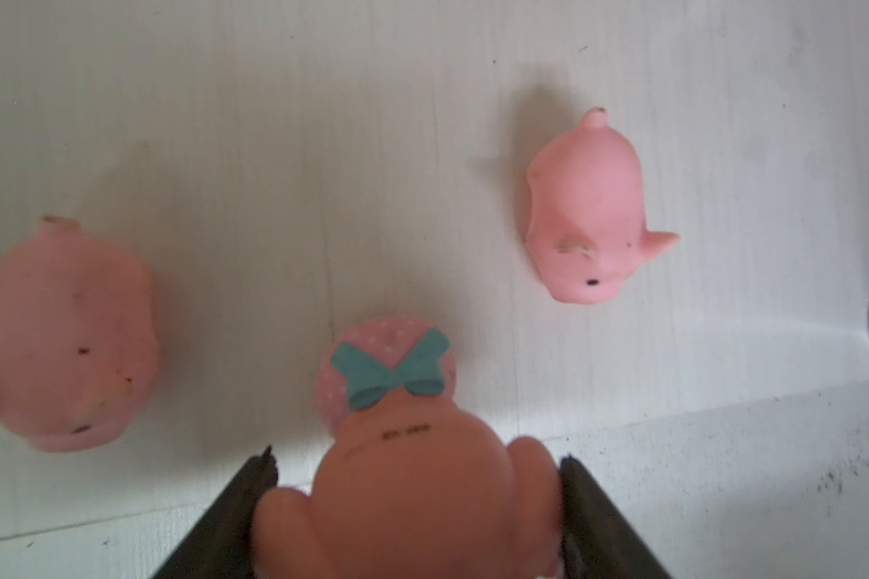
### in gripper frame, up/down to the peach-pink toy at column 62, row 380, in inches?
1.0 inches up

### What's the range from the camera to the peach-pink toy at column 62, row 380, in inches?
About 3.4 inches

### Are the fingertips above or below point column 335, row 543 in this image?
Above

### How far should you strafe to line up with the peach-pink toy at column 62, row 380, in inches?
2.8 inches to the left

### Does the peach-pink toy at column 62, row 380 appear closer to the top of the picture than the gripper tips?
Yes

